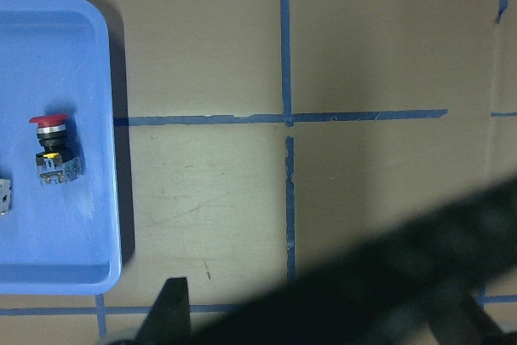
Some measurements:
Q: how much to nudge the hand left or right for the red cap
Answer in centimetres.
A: Left: 26 cm.
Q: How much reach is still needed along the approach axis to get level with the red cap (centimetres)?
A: 27 cm.
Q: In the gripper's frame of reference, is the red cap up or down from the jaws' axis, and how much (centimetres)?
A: Up: 5 cm.
